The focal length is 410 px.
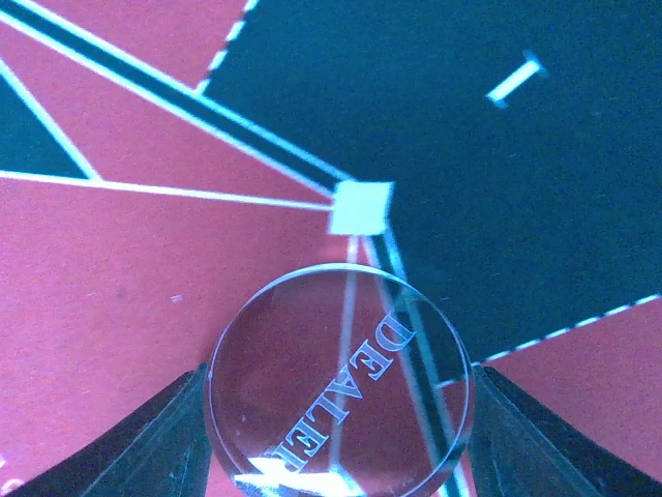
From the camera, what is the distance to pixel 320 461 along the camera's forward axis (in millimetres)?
87

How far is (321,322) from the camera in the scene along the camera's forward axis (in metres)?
0.09

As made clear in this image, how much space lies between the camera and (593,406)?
9.7 cm

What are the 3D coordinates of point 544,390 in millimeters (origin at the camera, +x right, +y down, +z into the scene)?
(53, 34, 97)

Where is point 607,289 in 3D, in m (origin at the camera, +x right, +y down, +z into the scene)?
(0.066, 0.009, 0.094)

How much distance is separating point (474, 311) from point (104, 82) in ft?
0.33

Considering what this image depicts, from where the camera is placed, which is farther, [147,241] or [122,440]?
[147,241]

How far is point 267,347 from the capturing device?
0.293 feet

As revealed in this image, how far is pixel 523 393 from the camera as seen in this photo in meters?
0.08

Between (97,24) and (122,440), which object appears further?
(97,24)

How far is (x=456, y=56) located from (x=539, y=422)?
0.249 feet

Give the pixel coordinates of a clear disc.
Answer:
(336, 352)

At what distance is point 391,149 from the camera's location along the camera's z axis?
0.09m

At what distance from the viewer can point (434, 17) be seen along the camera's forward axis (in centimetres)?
9.0

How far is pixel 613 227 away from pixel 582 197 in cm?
1.0

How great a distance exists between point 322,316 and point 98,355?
56mm

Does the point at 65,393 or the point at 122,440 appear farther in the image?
the point at 65,393

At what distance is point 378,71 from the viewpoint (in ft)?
0.30
